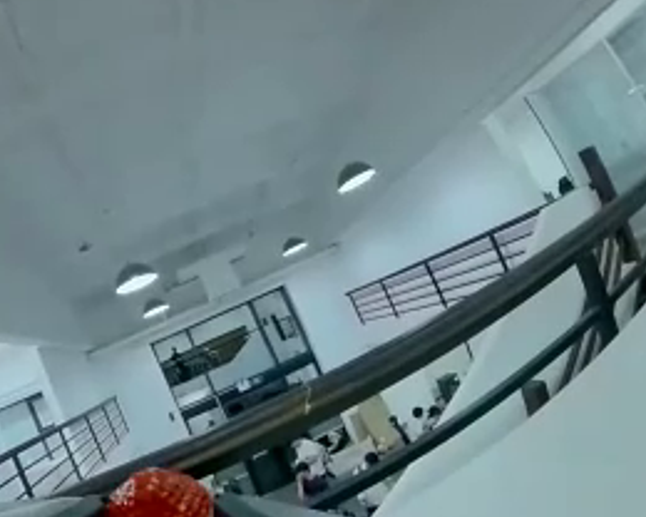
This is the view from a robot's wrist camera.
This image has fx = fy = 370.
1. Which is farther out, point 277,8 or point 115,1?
Point 277,8
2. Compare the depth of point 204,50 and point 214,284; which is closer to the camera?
Point 204,50
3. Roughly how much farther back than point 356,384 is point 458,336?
0.6 ft
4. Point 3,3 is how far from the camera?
7.2 ft
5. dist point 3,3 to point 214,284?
26.4 ft
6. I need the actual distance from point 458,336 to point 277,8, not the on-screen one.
16.0 ft
